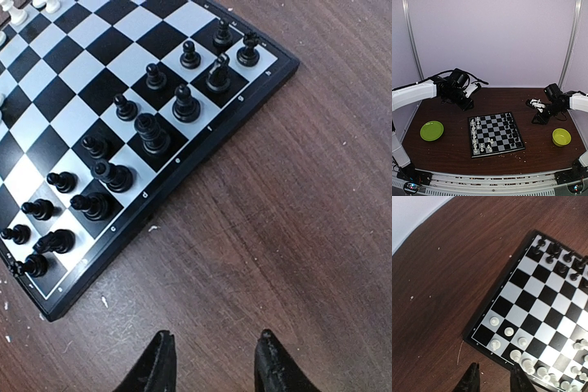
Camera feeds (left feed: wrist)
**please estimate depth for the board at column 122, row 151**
around 7.4 inches

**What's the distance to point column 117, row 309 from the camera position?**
around 7.5 inches

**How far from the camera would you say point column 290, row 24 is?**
around 8.3 inches

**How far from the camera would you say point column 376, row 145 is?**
around 7.6 inches

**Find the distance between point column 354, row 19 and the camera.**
around 8.3 inches

